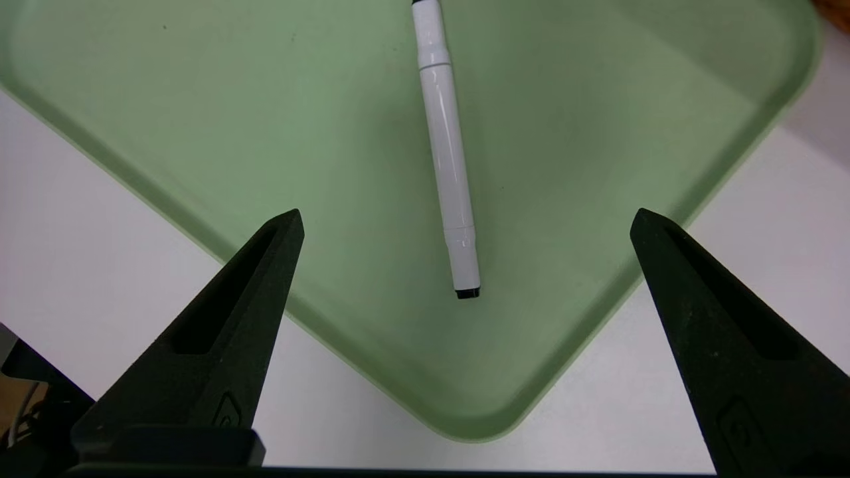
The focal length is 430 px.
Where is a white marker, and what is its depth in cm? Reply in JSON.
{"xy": [445, 153], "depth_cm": 21.5}
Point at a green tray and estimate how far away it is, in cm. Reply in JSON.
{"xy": [265, 133], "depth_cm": 24.2}
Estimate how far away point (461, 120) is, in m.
0.224
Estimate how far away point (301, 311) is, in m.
0.248
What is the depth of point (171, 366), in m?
0.069
